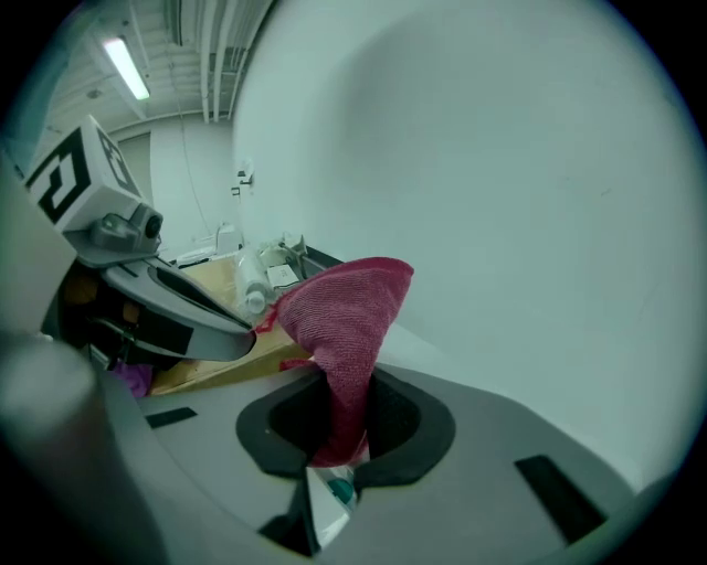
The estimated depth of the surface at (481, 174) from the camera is 149mm.
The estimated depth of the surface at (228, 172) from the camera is 2068mm.
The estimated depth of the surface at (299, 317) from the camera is 100mm.
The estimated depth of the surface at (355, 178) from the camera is 308mm.
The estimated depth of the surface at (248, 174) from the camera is 1031mm.
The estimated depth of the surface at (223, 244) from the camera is 1451mm.
